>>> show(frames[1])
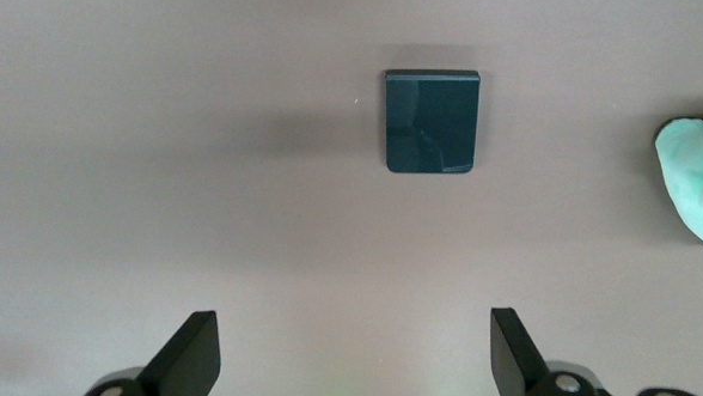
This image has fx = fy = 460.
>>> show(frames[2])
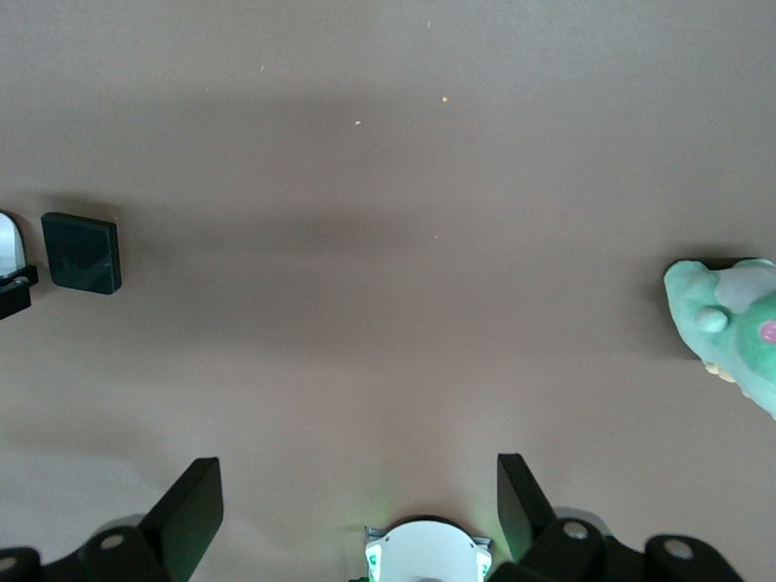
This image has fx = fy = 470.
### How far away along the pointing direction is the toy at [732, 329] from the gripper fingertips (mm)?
235 millimetres

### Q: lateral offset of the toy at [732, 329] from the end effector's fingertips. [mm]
308 millimetres right

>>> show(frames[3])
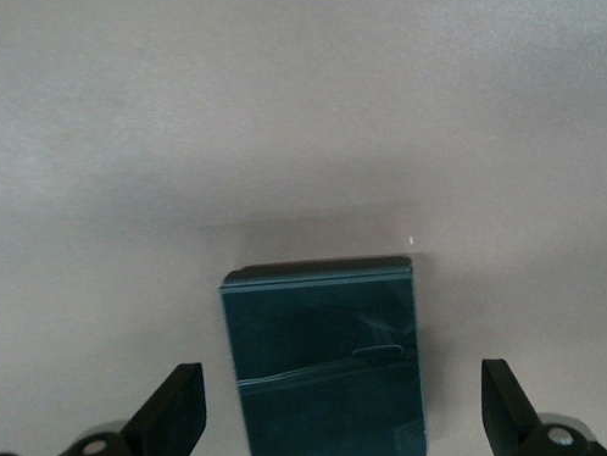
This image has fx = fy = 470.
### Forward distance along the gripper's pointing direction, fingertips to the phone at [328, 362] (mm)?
13 millimetres

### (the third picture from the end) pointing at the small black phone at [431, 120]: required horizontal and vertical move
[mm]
48 millimetres right; 59 millimetres up

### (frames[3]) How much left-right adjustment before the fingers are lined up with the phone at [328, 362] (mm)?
6 millimetres left

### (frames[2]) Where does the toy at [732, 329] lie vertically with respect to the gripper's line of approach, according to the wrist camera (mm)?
1 millimetre up

